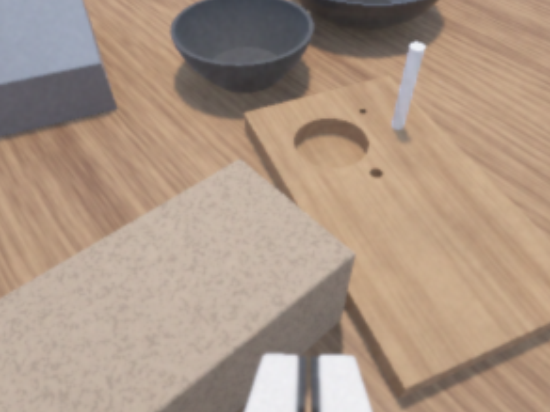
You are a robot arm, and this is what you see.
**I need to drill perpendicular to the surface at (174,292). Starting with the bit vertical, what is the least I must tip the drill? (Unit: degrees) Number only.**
0

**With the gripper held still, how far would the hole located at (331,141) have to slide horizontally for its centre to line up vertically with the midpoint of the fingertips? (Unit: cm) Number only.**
20.2

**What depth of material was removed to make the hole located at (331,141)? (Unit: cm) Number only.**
1.4

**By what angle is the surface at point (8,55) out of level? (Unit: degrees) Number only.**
0

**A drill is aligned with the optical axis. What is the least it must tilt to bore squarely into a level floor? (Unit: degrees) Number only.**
41

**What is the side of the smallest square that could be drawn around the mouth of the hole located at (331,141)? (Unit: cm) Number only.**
5.2

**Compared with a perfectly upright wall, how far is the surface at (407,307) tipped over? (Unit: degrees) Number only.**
90

